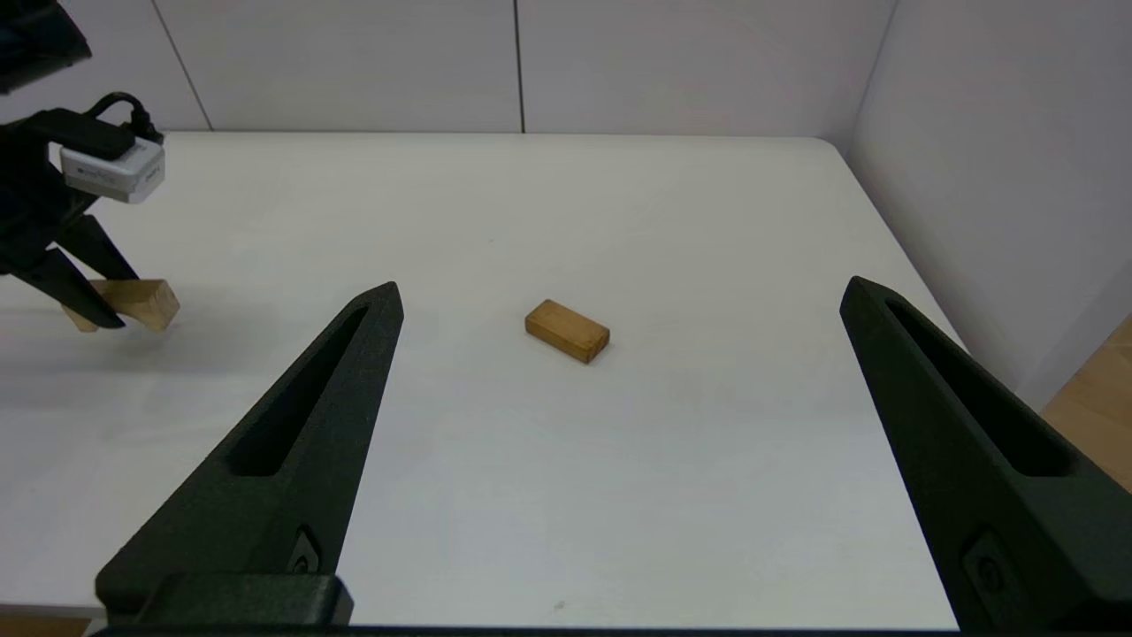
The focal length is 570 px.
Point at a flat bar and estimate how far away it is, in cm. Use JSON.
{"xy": [568, 331], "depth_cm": 39.7}
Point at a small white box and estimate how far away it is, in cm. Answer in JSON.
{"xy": [114, 170], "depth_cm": 30.7}
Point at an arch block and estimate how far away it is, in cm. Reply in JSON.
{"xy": [141, 303], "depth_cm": 37.8}
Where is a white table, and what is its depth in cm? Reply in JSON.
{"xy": [547, 496], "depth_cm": 31.5}
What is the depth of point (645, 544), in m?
0.293
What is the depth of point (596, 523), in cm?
30.2
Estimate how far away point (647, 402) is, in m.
0.366
